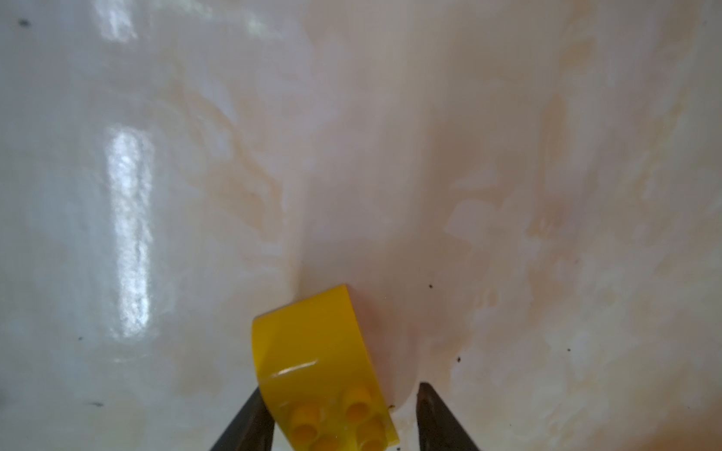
**What is the depth value of the spot at pixel (534, 169)?**
93 mm

**In three-dimensional space, how far apart are the spot at pixel (4, 381) and the spot at pixel (121, 84)?**
92 mm

**At what distance from the camera does the spot at pixel (445, 187) appear?**
89 mm

**Pick the nearer of the spot at pixel (207, 401) and the spot at pixel (121, 84).**
The spot at pixel (121, 84)

